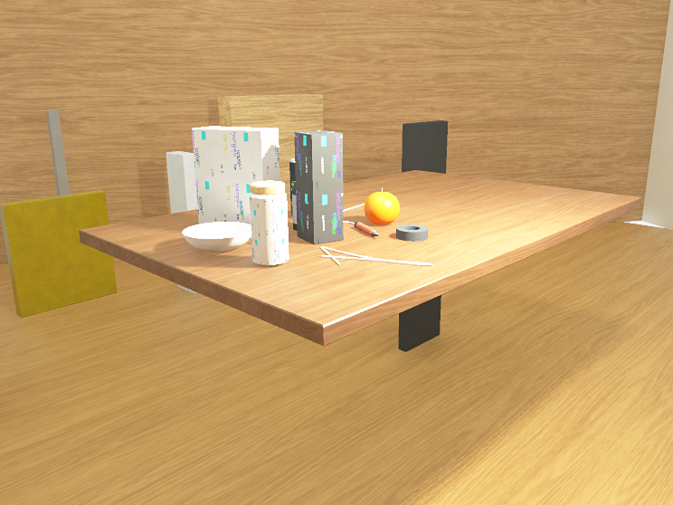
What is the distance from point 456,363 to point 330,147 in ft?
5.629

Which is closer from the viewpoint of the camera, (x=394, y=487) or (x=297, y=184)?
(x=297, y=184)

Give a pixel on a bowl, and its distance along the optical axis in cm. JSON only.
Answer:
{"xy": [218, 232], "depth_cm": 117.4}

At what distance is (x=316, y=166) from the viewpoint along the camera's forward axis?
1.101 metres

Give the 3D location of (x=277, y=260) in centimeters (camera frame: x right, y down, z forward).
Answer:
(-10.0, 1.3, 100.0)

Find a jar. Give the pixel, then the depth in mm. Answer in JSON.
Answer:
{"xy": [269, 223], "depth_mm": 979}

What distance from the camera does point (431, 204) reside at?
1493 millimetres

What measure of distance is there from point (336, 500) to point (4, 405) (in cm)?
139.7

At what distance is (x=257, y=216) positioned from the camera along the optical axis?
3.216ft

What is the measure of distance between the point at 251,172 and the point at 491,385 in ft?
5.339

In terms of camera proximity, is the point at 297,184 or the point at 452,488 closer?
the point at 297,184

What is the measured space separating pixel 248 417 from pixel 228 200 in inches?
48.21

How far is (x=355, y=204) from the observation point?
59.59 inches

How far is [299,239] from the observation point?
46.52 inches

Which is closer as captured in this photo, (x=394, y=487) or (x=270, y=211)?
(x=270, y=211)

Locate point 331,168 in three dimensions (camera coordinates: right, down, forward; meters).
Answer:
(-0.009, -0.159, 1.119)

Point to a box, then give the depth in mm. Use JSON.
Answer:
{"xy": [232, 169], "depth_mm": 1184}

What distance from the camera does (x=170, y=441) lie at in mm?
2060

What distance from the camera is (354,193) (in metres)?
1.660

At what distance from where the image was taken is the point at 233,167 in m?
1.181
